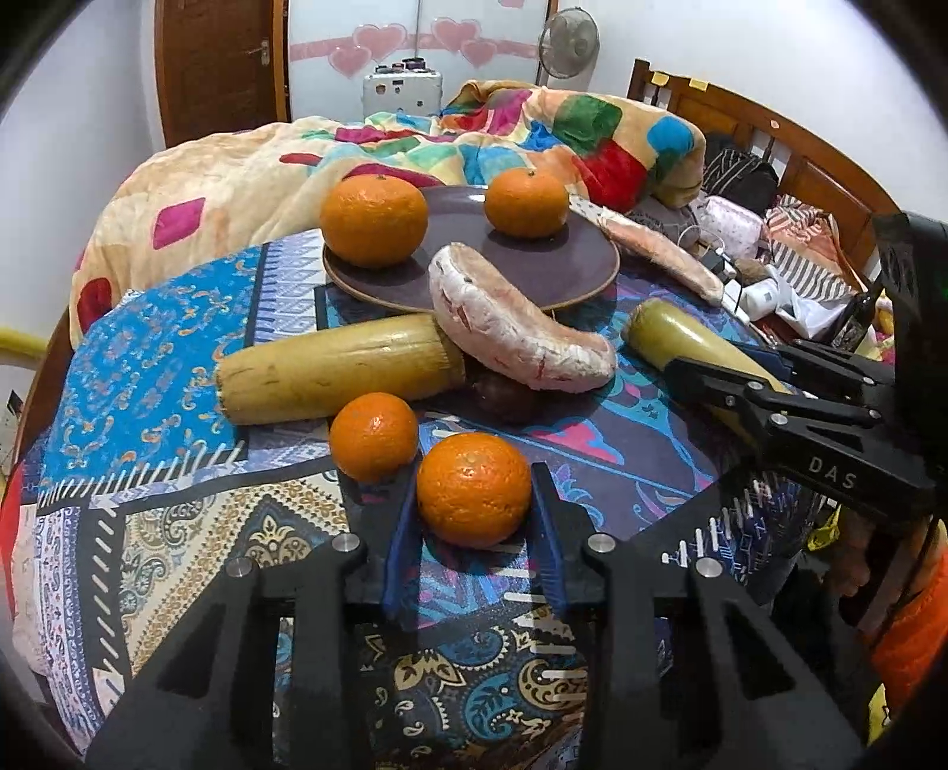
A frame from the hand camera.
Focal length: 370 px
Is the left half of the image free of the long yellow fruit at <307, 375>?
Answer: No
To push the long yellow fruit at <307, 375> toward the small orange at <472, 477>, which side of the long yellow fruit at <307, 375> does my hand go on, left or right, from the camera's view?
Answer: Left
